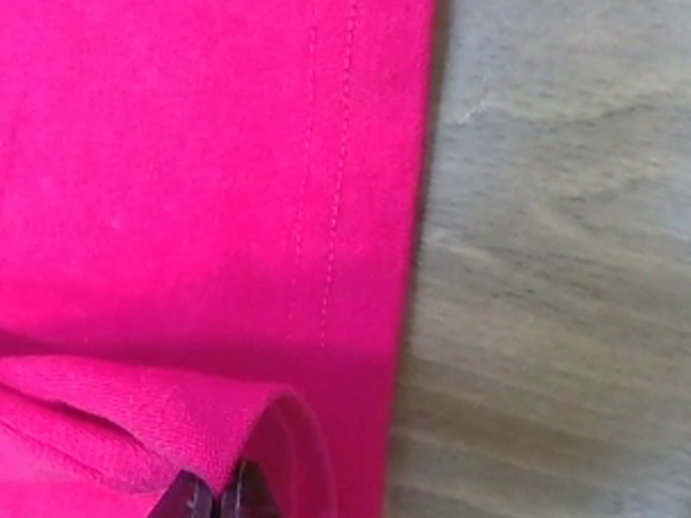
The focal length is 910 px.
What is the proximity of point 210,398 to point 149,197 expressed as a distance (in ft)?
0.15

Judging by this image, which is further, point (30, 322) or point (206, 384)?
point (30, 322)

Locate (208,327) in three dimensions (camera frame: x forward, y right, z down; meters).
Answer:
(0.183, -0.028, 0.014)

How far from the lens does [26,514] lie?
0.657 feet

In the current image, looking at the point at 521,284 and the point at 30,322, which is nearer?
the point at 521,284

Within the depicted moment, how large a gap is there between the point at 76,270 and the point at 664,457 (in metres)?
0.12

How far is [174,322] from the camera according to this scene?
185mm

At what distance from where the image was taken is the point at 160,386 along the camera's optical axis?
0.555 feet

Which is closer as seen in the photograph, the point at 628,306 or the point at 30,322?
the point at 628,306

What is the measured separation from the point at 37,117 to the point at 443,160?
84 millimetres

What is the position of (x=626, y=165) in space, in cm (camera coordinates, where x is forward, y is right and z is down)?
(16.0, 4.7, -1.5)

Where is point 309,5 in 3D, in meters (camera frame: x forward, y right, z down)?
(0.167, -0.007, -0.045)

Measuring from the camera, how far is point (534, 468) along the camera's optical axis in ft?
0.57

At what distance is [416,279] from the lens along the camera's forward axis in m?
0.17

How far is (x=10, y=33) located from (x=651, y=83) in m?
0.12

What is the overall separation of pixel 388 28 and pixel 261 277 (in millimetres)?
52

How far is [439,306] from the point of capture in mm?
172

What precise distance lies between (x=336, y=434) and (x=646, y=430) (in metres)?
0.06

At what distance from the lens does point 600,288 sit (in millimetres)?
164

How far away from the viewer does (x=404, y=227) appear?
16.9cm

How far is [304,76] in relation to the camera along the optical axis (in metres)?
0.17
